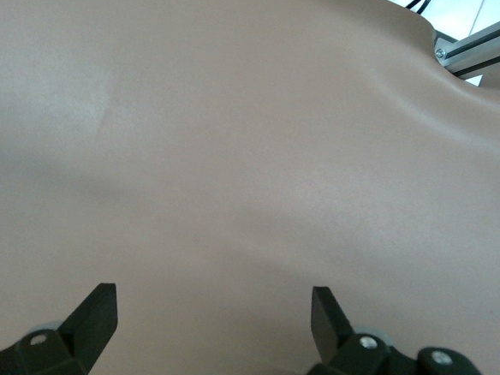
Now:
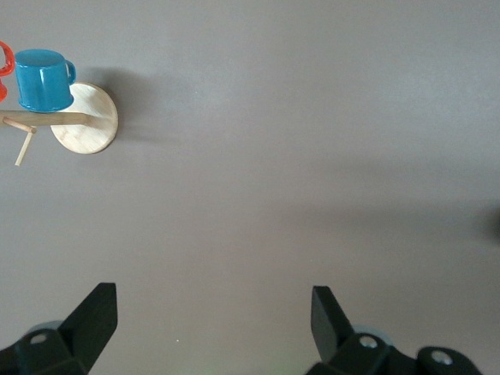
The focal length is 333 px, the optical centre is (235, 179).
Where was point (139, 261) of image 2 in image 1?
out of view
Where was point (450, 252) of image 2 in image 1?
out of view
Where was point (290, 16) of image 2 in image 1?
[91, 56]
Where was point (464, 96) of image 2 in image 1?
[272, 229]
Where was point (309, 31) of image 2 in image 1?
[109, 83]
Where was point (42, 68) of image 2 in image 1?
out of view
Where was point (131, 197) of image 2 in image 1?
out of view
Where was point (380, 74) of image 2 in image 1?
[182, 168]
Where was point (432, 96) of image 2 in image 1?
[237, 217]
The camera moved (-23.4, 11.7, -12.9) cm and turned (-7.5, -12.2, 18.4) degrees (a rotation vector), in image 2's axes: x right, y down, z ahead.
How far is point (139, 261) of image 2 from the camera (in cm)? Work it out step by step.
Match in image 1: out of view, so can't triangulate
Depth ≈ 66.2 cm
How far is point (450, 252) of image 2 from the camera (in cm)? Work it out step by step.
Match in image 1: out of view, so can't triangulate
Depth ≈ 60.1 cm
